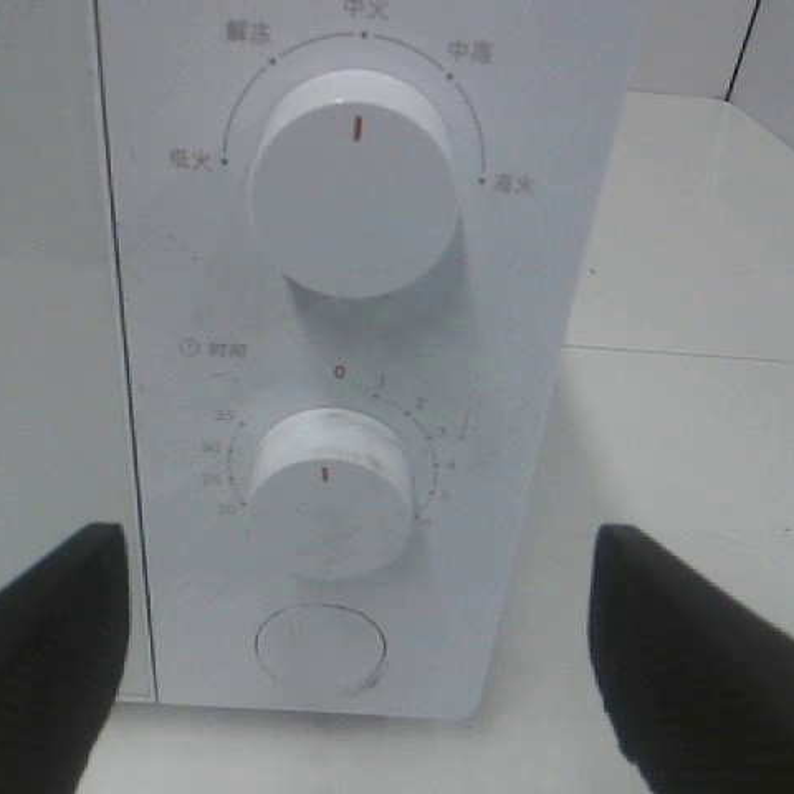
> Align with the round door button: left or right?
left
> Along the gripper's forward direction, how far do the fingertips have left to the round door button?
approximately 3.3 in
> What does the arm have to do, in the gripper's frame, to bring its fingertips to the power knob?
left: 0.0 in, up: 2.0 in, forward: 1.6 in
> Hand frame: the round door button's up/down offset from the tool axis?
down: 3.3 in
